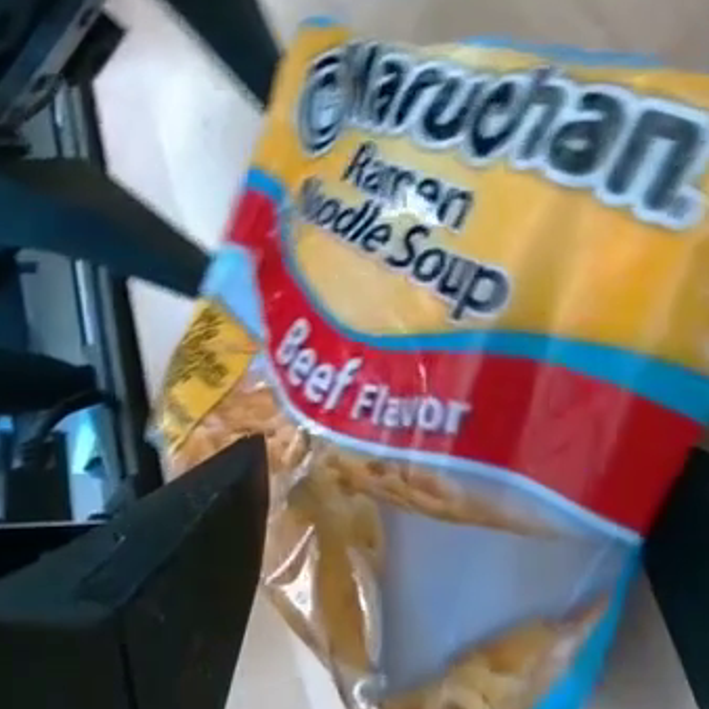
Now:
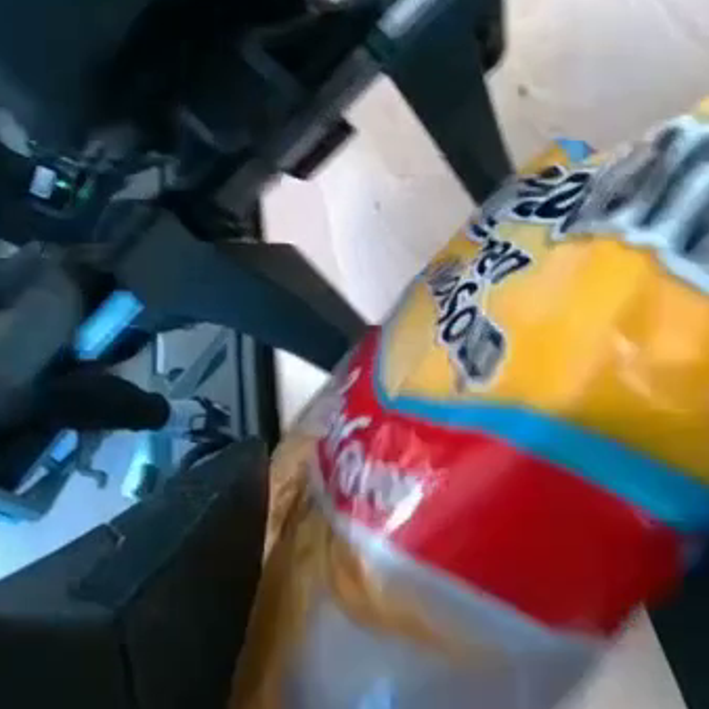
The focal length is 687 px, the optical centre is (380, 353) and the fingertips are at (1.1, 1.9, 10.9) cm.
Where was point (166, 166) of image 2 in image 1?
out of view
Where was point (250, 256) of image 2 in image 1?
[34, 173]
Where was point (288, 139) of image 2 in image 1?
[47, 40]
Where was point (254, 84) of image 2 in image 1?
out of view
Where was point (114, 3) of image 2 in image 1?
out of view
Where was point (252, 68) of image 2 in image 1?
out of view
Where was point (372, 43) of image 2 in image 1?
out of view
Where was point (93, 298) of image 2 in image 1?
out of view
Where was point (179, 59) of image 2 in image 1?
out of view
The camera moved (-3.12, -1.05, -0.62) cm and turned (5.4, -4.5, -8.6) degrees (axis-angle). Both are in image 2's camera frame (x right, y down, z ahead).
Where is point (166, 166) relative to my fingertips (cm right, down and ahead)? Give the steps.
Same point in image 1: out of view, so can't triangulate
Depth by eye ≈ 15.1 cm
Right of the camera = (x − centre x) × depth ÷ focal length = (166 − 380) × 15.1 ÷ 687 = -4.7 cm
Down from the camera = (y − centre y) × depth ÷ focal length = (166 − 353) × 15.1 ÷ 687 = -4.1 cm
From the fingertips = (right, down, depth) − fingertips = (-4.7, -4.1, 15.1) − (1.1, 1.9, 10.9) = (-5.8, -6.0, 4.2) cm
Would the fingertips close on that exact spot? no
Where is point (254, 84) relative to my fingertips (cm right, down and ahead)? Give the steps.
Same point in image 1: out of view, so can't triangulate
Depth by eye ≈ 14.5 cm
Right of the camera = (x − centre x) × depth ÷ focal length = (254 − 380) × 14.5 ÷ 687 = -2.7 cm
Down from the camera = (y − centre y) × depth ÷ focal length = (84 − 353) × 14.5 ÷ 687 = -5.7 cm
From the fingertips = (right, down, depth) − fingertips = (-2.7, -5.7, 14.5) − (1.1, 1.9, 10.9) = (-3.8, -7.6, 3.6) cm
Would the fingertips close on that exact spot? no
